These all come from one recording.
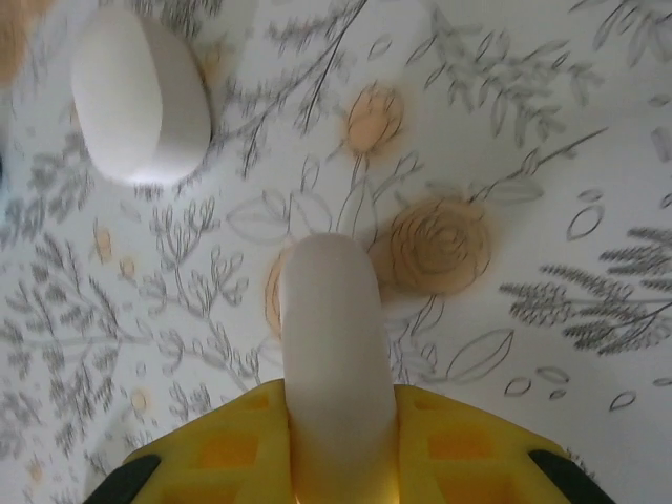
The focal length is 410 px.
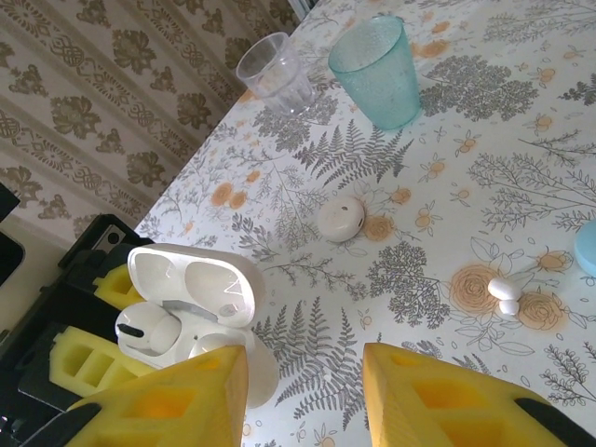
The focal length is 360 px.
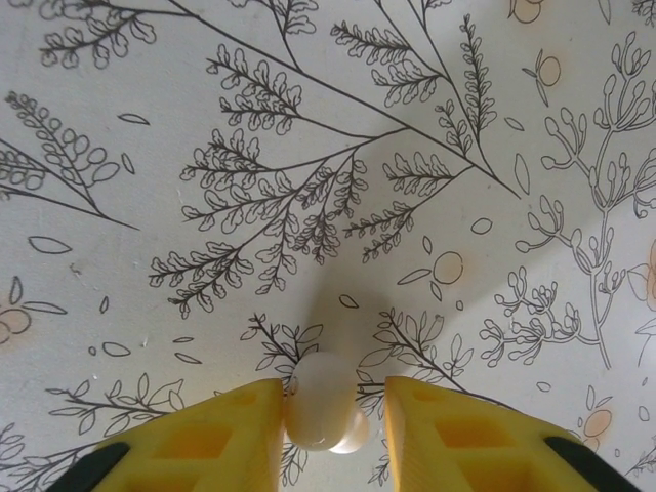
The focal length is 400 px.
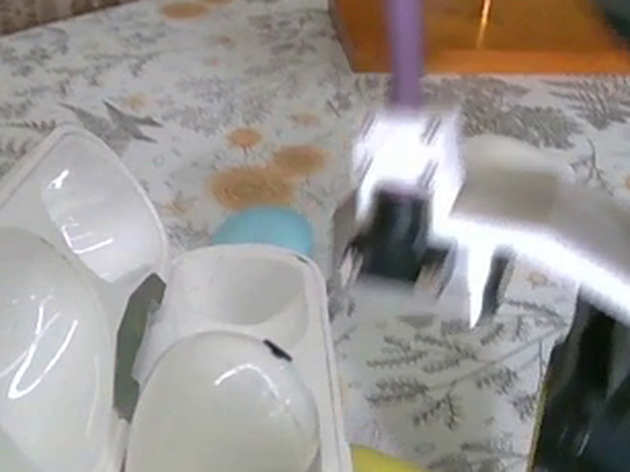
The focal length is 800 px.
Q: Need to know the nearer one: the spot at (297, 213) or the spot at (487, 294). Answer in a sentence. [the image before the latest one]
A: Looking at the spot at (297, 213) and the spot at (487, 294), the camera sits closer to the spot at (297, 213).
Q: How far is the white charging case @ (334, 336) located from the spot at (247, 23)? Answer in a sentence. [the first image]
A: A straight line from the white charging case @ (334, 336) to the spot at (247, 23) would be 11.3 centimeters long.
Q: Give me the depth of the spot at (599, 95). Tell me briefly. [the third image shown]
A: The spot at (599, 95) sits 10.6 centimeters from the camera.
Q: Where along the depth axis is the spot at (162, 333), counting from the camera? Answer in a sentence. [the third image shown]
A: The camera is separated from the spot at (162, 333) by 8.2 centimeters.
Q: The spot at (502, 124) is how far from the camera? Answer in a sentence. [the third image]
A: The spot at (502, 124) appears at a camera distance of 9.8 centimeters.
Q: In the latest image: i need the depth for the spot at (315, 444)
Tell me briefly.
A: The depth of the spot at (315, 444) is 6.4 centimeters.
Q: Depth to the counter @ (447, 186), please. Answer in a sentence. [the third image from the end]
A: The range from the camera to the counter @ (447, 186) is 33.6 centimeters.
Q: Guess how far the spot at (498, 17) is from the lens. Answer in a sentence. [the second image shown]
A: The estimated depth of the spot at (498, 17) from the camera is 41.1 centimeters.
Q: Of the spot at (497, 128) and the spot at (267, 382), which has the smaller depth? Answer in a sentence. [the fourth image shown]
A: The spot at (497, 128) and the spot at (267, 382) differ in depth, and the closer of them is the spot at (267, 382).
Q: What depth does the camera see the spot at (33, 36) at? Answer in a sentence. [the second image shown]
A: The camera is separated from the spot at (33, 36) by 50.7 centimeters.
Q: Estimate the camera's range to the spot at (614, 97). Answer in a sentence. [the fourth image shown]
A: The estimated depth of the spot at (614, 97) from the camera is 54.9 centimeters.
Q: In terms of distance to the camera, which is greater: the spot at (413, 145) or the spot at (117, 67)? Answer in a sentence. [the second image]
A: Out of the spot at (413, 145) and the spot at (117, 67), the one further from the camera is the spot at (117, 67).
